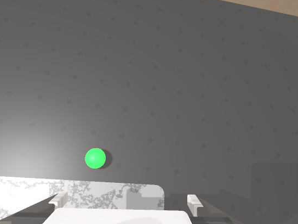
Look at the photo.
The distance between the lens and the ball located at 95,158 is 25 centimeters.
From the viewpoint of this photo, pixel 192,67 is 36 centimeters away.
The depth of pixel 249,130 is 34 centimeters.
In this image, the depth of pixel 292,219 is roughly 30 centimeters.
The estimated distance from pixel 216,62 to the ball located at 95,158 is 29 centimeters.
